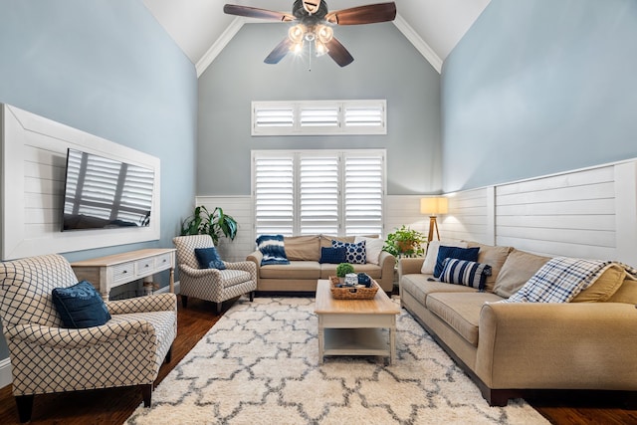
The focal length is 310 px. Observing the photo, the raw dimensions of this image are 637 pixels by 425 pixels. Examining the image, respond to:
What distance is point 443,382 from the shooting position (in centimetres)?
220

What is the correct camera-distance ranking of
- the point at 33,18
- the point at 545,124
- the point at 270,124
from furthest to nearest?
the point at 270,124 > the point at 545,124 > the point at 33,18

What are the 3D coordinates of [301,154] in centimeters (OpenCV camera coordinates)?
(-30, -100, 542)

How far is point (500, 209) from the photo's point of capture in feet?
11.6

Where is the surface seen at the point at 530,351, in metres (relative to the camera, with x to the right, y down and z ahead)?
(1.26, 0.82, 1.86)

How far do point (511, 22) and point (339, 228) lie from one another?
3513 millimetres

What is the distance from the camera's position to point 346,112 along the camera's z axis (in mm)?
5430

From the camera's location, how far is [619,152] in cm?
214

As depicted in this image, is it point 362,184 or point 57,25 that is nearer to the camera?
point 57,25

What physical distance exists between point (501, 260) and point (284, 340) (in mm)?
2245

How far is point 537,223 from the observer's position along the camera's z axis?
293 cm

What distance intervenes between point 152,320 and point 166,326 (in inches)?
4.0

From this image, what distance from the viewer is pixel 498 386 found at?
190cm

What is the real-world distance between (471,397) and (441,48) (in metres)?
5.00

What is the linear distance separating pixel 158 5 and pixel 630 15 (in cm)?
470

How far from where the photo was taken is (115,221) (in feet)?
10.5

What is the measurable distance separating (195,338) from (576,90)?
154 inches

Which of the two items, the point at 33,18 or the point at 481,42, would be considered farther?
the point at 481,42

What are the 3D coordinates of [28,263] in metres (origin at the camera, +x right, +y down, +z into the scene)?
(-1.77, 0.31, 1.91)

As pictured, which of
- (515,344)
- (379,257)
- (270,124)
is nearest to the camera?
(515,344)

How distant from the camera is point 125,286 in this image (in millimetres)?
3641

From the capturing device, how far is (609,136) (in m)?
2.22

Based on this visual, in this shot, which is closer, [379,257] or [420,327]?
[420,327]
